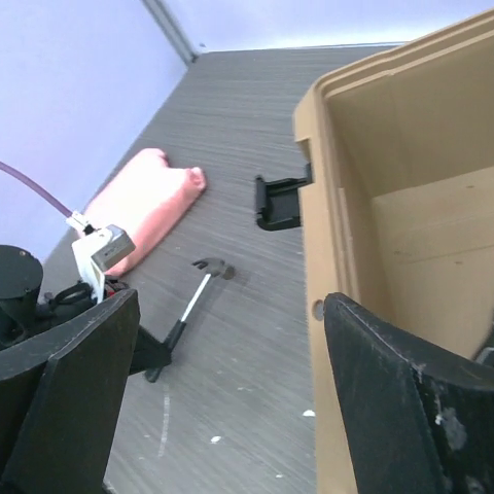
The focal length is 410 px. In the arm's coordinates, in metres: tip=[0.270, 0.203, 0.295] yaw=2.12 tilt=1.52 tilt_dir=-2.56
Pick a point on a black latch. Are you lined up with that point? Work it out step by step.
Black latch: at (277, 198)
Spot straight below the gripper: (323, 384)
Gap right in the picture ≈ -0.030 m
Gap up in the picture ≈ 0.185 m
Picture right, in the arm's axes = (cos(yaw), sin(yaw)) = (cos(2.12), sin(2.12)) = (-0.522, 0.853)
Picture up, in the arm's axes = (-sin(yaw), cos(yaw)) = (-0.853, -0.522)
Move = gap right × picture right + gap up × picture up = -0.030 × (-0.522, 0.853) + 0.185 × (-0.853, -0.522) = (-0.142, -0.122) m
Target = tip + move = (0.270, 0.203) + (-0.142, -0.122) = (0.128, 0.081) m
Distance to move = √((-0.142)² + (-0.122)²) = 0.187 m
Lined up (within 0.02 m)? 0.187 ≥ 0.02, so no
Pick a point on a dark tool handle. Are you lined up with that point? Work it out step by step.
Dark tool handle: at (172, 340)
Spot straight below the gripper: (323, 384)
Gap right in the picture ≈ -0.226 m
Gap up in the picture ≈ 0.136 m
Picture right, in the arm's axes = (cos(yaw), sin(yaw)) = (cos(2.12), sin(2.12)) = (-0.522, 0.853)
Picture up, in the arm's axes = (-sin(yaw), cos(yaw)) = (-0.853, -0.522)
Move = gap right × picture right + gap up × picture up = -0.226 × (-0.522, 0.853) + 0.136 × (-0.853, -0.522) = (0.002, -0.264) m
Target = tip + move = (0.270, 0.203) + (0.002, -0.264) = (0.272, -0.061) m
Distance to move = √(0.002² + (-0.264)²) = 0.264 m
Lined up (within 0.02 m)? 0.264 ≥ 0.02, so no
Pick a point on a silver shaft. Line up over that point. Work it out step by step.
Silver shaft: at (206, 278)
Spot straight below the gripper: (323, 384)
Gap right in the picture ≈ -0.186 m
Gap up in the picture ≈ 0.218 m
Picture right, in the arm's axes = (cos(yaw), sin(yaw)) = (cos(2.12), sin(2.12)) = (-0.522, 0.853)
Picture up, in the arm's axes = (-sin(yaw), cos(yaw)) = (-0.853, -0.522)
Move = gap right × picture right + gap up × picture up = -0.186 × (-0.522, 0.853) + 0.218 × (-0.853, -0.522) = (-0.089, -0.272) m
Target = tip + move = (0.270, 0.203) + (-0.089, -0.272) = (0.181, -0.069) m
Distance to move = √((-0.089)² + (-0.272)²) = 0.286 m
Already lined up (within 0.02 m)? 0.286 ≥ 0.02, so no
